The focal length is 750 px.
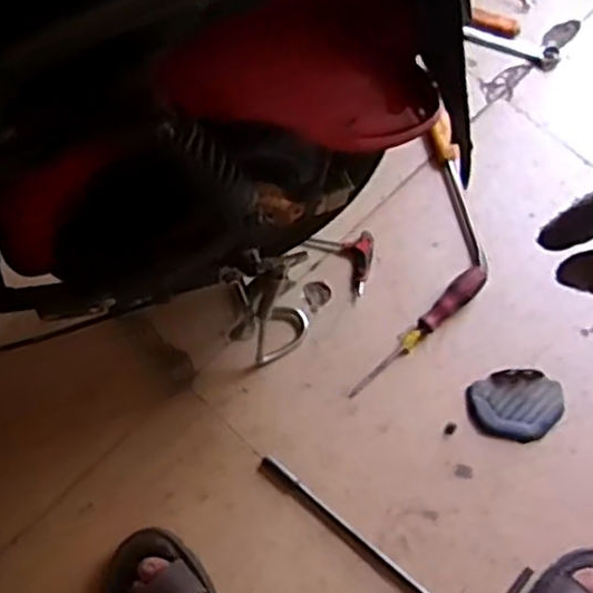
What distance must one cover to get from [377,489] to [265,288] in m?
0.279

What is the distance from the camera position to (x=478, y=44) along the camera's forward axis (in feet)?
3.672

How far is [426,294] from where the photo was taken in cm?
94.5

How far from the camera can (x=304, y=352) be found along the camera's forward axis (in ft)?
3.002

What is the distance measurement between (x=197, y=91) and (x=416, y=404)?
1.652ft

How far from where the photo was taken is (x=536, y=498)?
2.824ft

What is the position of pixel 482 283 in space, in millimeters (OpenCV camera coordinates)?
(226, -13, 946)

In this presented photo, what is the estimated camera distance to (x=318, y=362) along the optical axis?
2.994 feet

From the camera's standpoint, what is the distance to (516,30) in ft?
3.692

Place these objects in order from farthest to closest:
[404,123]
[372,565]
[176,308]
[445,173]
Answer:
[445,173], [176,308], [372,565], [404,123]

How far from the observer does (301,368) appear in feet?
2.974

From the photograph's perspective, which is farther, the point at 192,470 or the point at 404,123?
the point at 192,470

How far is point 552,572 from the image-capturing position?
82.5cm

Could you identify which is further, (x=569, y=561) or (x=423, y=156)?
(x=423, y=156)

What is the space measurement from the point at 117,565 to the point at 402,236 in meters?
0.529

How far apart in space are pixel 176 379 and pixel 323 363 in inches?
7.05

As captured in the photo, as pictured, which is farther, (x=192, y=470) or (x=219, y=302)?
(x=219, y=302)

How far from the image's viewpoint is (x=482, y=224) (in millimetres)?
1002

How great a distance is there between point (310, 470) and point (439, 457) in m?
0.154

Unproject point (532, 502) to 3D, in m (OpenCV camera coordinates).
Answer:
(0.269, 0.237, 0.859)

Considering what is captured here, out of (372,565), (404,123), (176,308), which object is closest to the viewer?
(404,123)

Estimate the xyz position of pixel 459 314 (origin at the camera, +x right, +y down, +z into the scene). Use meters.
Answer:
(0.199, 0.025, 0.939)

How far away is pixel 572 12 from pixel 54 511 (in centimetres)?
99.7
